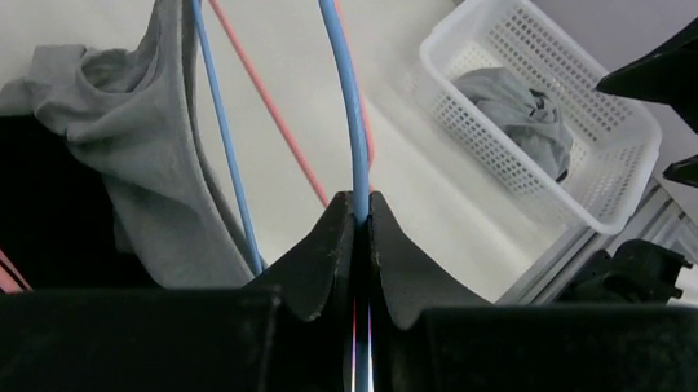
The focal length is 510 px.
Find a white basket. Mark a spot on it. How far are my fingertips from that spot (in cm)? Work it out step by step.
Where the fingertips would meet: at (358, 204), depth ≈ 14.9 cm
White basket: at (537, 119), depth ≈ 68.9 cm
Ahead = object depth - fingertip depth = 68.9 - 14.9 = 54.0 cm
Right of the fingertips ≈ 24.7 cm
Down from the fingertips ≈ -4.6 cm
Total distance = √(ahead² + right² + down²) = √(54.0² + 24.7² + (-4.6)²) = 59.6 cm
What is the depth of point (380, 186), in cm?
65.9
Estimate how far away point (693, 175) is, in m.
0.319
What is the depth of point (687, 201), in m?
0.838
